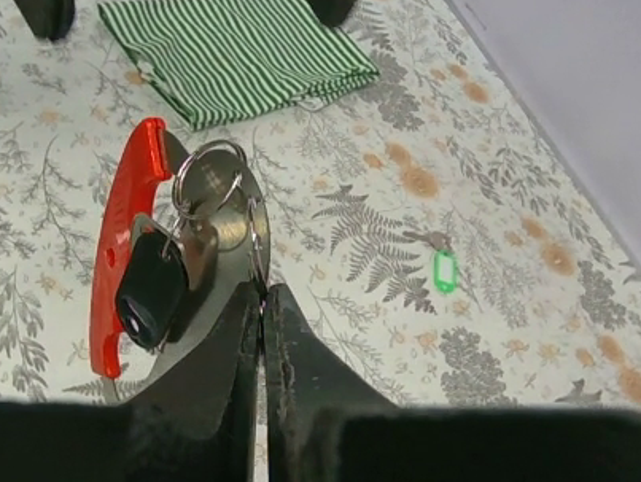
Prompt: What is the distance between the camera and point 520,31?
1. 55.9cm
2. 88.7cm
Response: 2.

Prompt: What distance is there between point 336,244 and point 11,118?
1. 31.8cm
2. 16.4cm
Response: 1.

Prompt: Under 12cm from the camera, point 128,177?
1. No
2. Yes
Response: 1.

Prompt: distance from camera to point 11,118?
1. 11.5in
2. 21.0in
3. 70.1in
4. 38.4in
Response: 2.

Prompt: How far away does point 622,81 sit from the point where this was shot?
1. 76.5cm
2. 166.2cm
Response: 1.

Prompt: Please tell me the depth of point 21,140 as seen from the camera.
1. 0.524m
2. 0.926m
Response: 1.

